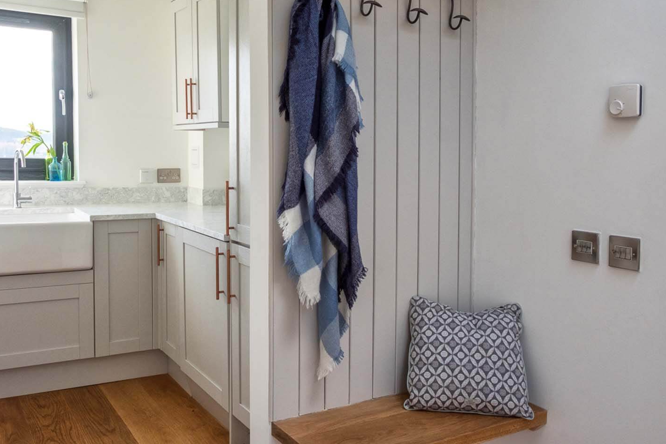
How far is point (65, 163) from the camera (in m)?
3.564
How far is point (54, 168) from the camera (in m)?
3.543
